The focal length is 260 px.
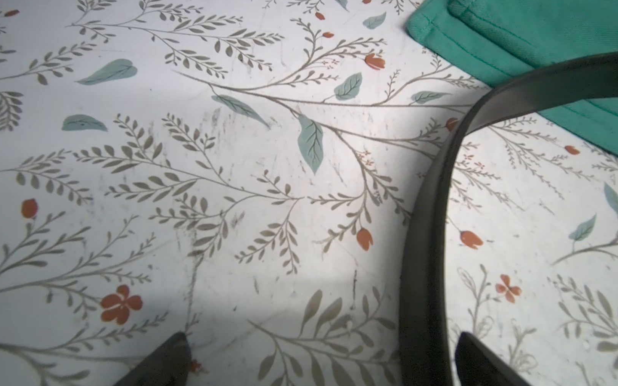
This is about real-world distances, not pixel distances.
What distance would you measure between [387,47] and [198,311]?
0.21m

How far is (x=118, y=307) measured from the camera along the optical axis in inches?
4.08

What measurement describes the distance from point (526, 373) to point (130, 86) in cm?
24.4

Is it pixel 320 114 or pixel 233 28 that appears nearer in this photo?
pixel 320 114

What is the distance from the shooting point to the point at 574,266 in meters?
0.13

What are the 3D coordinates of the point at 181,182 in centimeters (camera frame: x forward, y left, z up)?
(13.2, 6.4, 0.5)

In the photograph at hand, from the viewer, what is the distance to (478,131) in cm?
16.5

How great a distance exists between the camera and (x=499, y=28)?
0.674 feet

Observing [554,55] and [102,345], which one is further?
[554,55]

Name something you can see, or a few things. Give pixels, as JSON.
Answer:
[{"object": "belt", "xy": [426, 251]}]

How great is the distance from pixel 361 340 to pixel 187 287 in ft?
0.25

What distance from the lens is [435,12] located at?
212 mm

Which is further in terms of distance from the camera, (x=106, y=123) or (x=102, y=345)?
(x=106, y=123)

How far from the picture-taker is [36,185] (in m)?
0.13

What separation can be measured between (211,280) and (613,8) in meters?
0.35

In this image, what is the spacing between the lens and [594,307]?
4.59 inches

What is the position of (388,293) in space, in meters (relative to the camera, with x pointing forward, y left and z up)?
(0.113, -0.036, -0.043)

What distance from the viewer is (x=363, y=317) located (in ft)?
0.35
